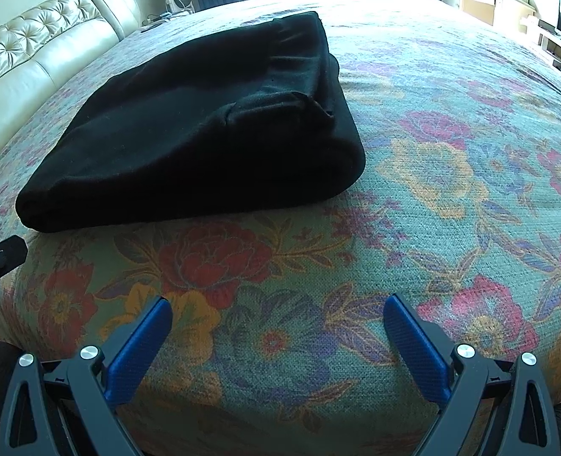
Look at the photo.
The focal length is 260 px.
Tell me the distance between the pants seen at (202, 135) and the spot at (168, 179). Give it in millimetres. Roughly is fine. Use a full sentence.
Answer: distance from the pants seen at (202, 135) to the spot at (168, 179) is roughly 32 mm
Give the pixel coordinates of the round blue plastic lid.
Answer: There isn't a round blue plastic lid in this view.
